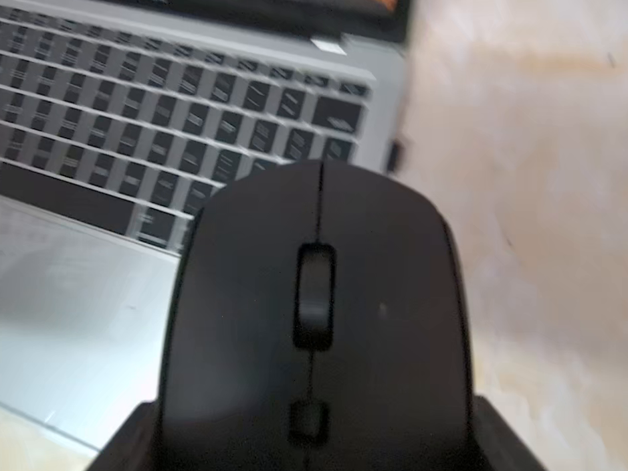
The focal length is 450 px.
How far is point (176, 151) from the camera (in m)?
0.239
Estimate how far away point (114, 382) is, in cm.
21.9
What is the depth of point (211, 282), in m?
0.088
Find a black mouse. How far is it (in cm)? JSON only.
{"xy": [312, 446], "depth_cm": 7.9}
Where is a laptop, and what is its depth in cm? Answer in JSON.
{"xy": [161, 23], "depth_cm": 25.7}
